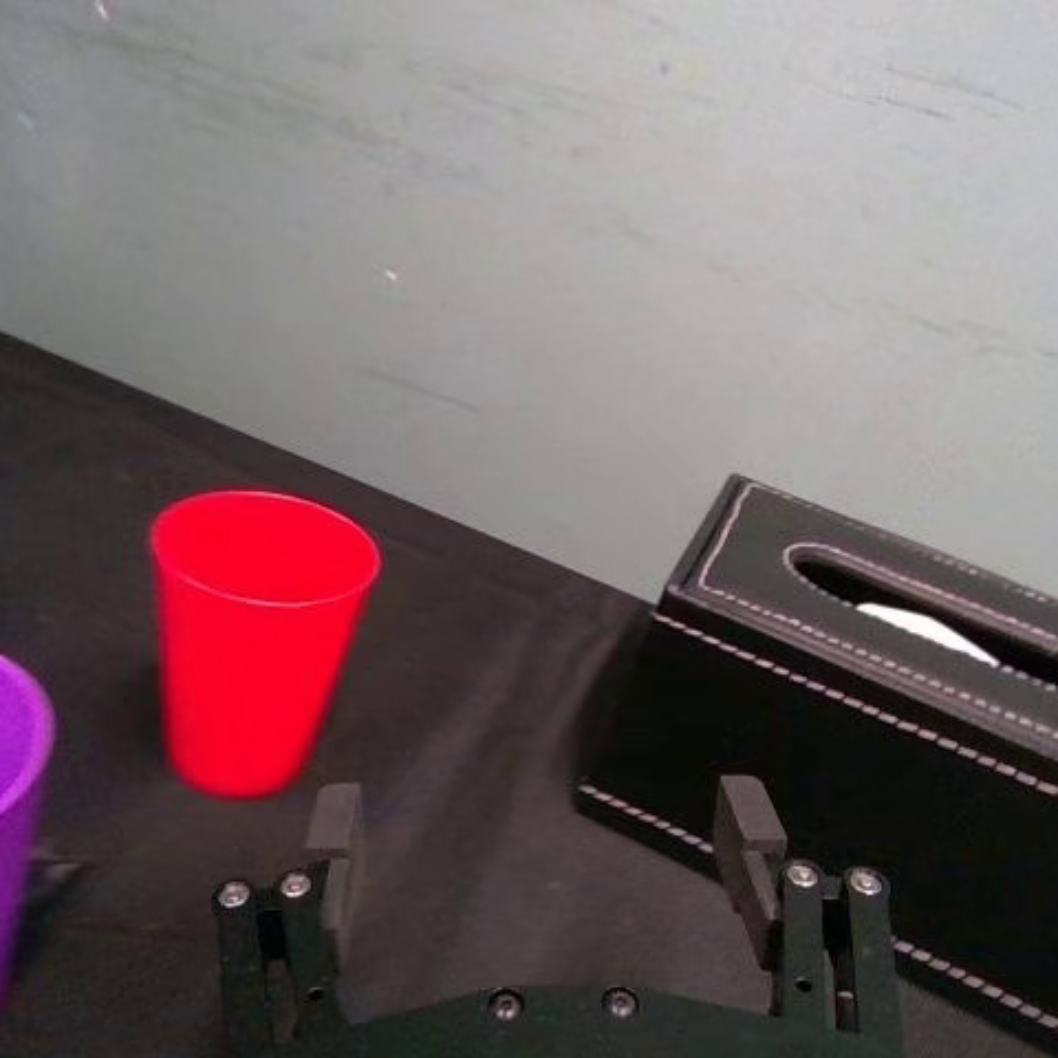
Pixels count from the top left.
Actual length of the red cup located at <258, 640>, please.
A) 6.0 in
B) 15.8 in
C) 9.7 in
D) 3.7 in

D) 3.7 in

Can you estimate how wide the red cup located at <258, 640> actually is?
A) 1.2 in
B) 7.1 in
C) 2.2 in
D) 4.0 in

C) 2.2 in

what is distance of the red cup located at <258, 640> to the camera
A) 4.3 in
B) 9.1 in
C) 2.0 in

B) 9.1 in

what is distance between the red cup located at <258, 640> and the black stitched tissue box located at <918, 728>
A) 10.5 in
B) 7.3 in

B) 7.3 in

